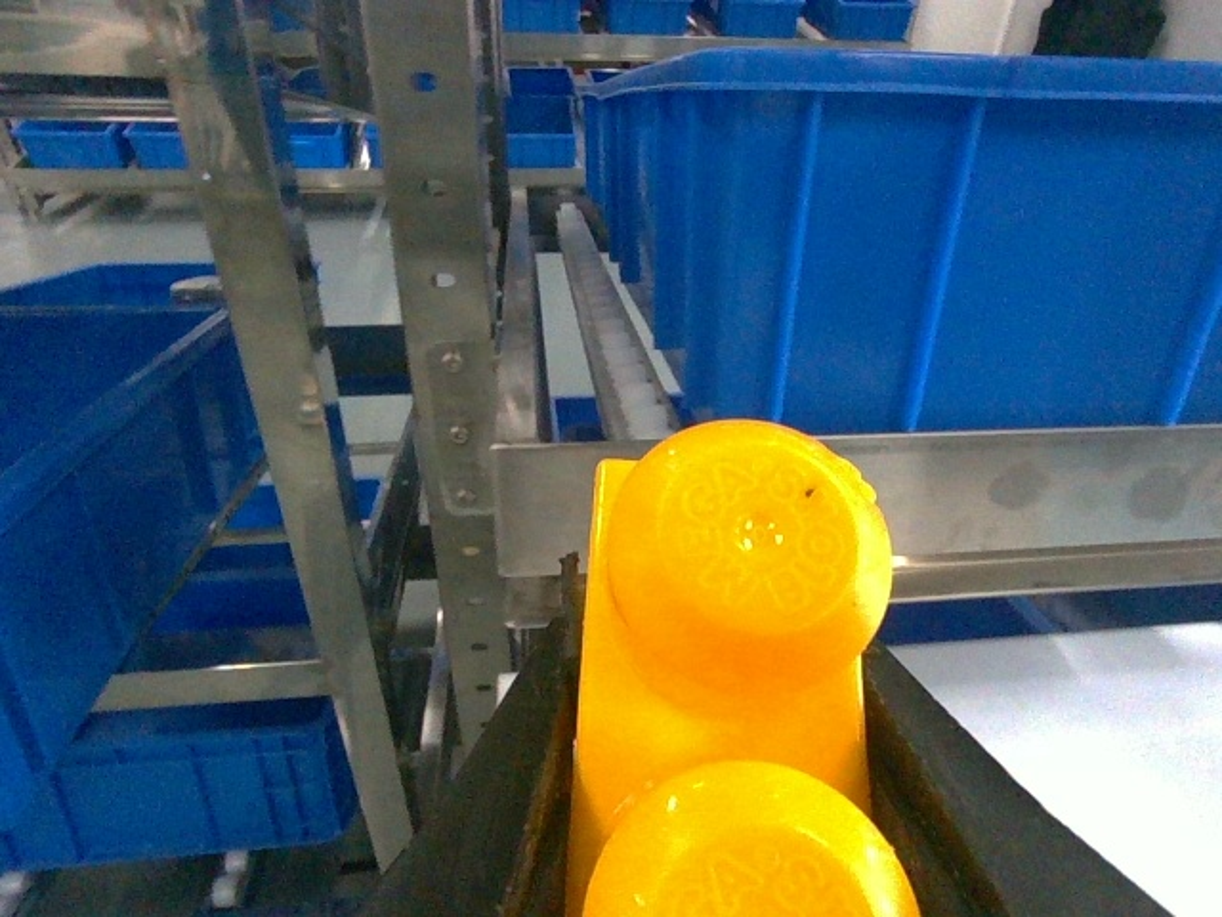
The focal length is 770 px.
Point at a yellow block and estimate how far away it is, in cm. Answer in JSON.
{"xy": [739, 587], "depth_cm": 6.9}
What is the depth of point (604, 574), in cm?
8.0
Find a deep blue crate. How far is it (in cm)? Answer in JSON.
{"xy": [884, 243], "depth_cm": 32.5}
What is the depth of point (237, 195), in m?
0.362
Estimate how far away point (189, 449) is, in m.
0.632
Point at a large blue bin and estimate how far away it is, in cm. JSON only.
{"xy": [128, 440], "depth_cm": 52.8}
